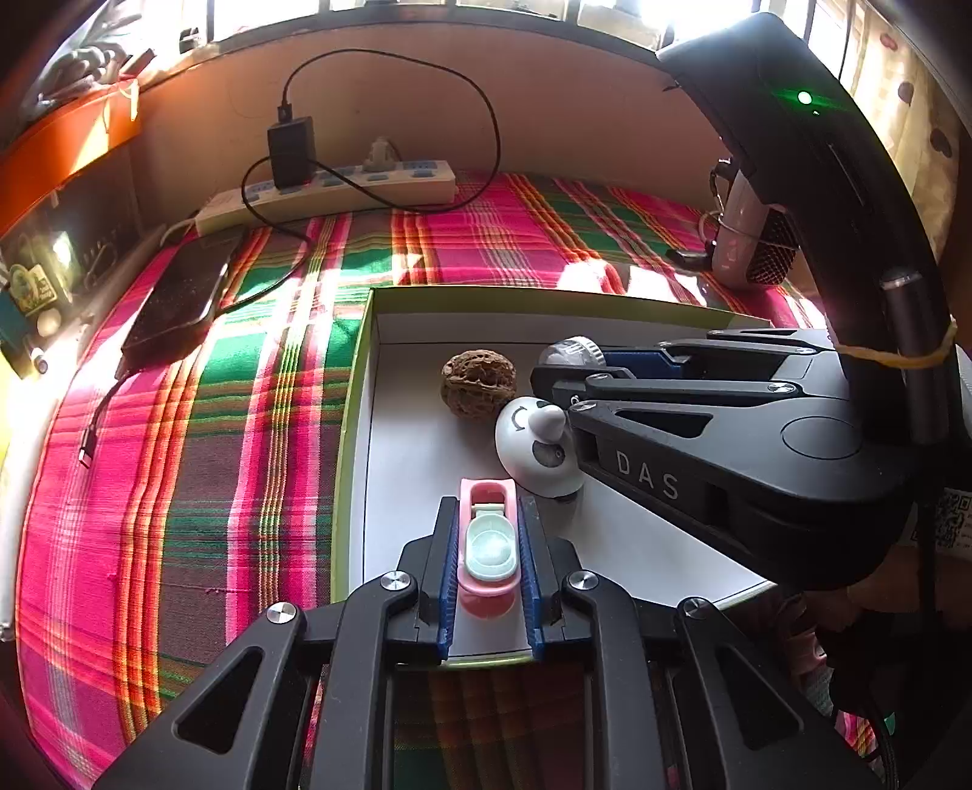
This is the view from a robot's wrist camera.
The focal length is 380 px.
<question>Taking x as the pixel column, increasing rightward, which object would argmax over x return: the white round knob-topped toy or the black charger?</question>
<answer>The white round knob-topped toy</answer>
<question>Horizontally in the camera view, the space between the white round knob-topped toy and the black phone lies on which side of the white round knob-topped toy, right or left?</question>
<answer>Left</answer>
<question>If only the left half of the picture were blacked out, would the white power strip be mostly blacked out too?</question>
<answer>Yes</answer>
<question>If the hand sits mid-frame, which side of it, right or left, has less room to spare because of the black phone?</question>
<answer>Left</answer>
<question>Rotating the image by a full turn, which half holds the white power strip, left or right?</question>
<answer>Left</answer>
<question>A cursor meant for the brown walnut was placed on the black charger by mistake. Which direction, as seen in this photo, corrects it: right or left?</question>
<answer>Right</answer>
